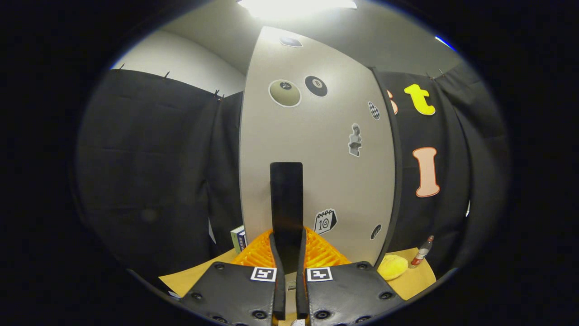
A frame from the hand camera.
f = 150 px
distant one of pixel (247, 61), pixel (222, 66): Pixel (247, 61).
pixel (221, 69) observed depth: 1.47m.
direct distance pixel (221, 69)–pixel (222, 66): 0.11m.
